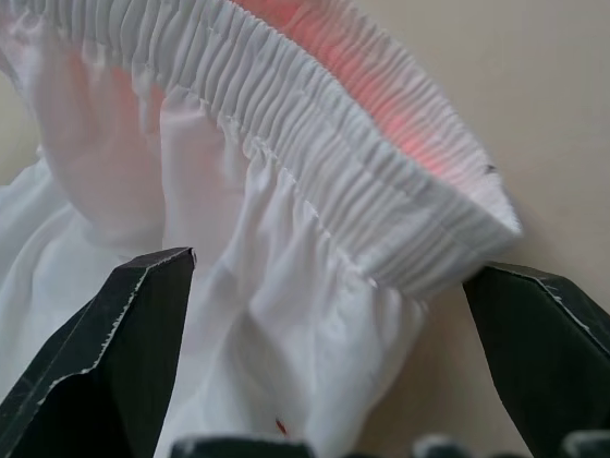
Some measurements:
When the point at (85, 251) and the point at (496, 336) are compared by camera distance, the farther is the point at (85, 251).
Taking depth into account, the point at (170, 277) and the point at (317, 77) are 4.8 cm apart.
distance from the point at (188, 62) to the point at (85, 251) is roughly 11.7 cm
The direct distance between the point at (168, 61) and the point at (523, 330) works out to 9.3 cm.
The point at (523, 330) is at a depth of 7.5 cm.
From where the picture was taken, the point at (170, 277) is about 8.1 cm away.
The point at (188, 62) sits 9.8 cm from the camera.
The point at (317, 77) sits 8.4 cm from the camera.
